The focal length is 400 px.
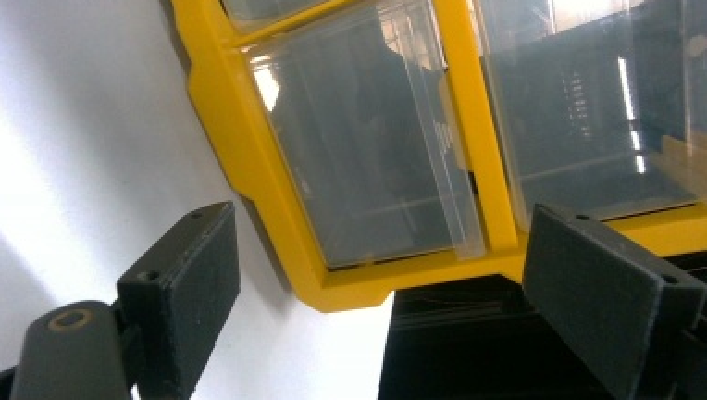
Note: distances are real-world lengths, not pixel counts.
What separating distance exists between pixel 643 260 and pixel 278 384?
0.17 m

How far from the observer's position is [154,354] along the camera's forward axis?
6.7 cm

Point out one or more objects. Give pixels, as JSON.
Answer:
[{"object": "clear drawer", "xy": [369, 145]}]

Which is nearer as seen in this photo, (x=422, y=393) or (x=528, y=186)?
(x=528, y=186)

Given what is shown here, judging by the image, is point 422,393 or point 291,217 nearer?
point 291,217

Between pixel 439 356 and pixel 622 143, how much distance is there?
1265mm

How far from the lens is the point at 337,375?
0.26m

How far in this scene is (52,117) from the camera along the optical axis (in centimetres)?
11.5

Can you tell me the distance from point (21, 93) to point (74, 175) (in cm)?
2.5

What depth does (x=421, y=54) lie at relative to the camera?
0.16 m

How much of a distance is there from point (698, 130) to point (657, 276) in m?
0.13

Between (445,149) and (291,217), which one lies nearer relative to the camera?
(445,149)

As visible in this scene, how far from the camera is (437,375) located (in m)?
1.27

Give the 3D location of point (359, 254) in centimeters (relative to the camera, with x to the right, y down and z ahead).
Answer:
(0.3, 2.7, 20.1)

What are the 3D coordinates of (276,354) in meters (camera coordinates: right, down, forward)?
(-0.038, 0.077, 0.198)

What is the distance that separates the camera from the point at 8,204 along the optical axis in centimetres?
9.9

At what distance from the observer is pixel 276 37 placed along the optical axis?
168 mm

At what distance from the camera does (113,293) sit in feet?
0.40
